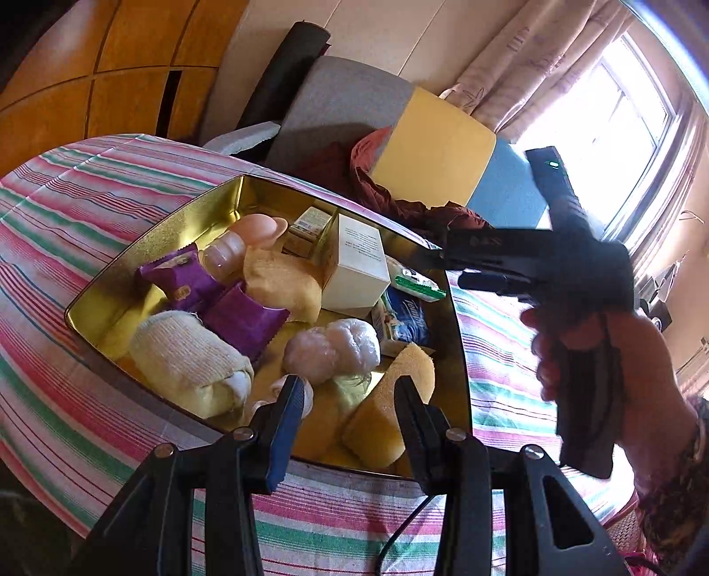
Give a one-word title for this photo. Assortment
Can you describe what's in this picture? Two black gripper fingers are in front of a gold-coloured tray of assorted small items on a table, while a hand holds a black device at the right.
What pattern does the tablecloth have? The tablecloth has colourful stripes.
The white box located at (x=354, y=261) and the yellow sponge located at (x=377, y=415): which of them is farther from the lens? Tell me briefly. The white box is the farther one.
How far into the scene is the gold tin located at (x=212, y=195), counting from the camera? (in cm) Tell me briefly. 24 cm from the camera.
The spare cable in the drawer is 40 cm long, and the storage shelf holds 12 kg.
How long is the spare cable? 40 cm
